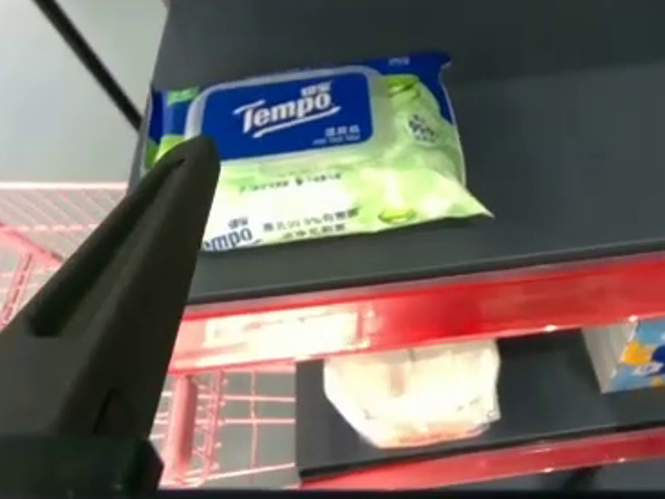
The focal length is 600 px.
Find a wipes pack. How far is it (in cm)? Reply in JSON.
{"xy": [309, 145], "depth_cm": 31.5}
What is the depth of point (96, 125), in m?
1.453
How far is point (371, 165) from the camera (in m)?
0.309
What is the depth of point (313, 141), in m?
0.316
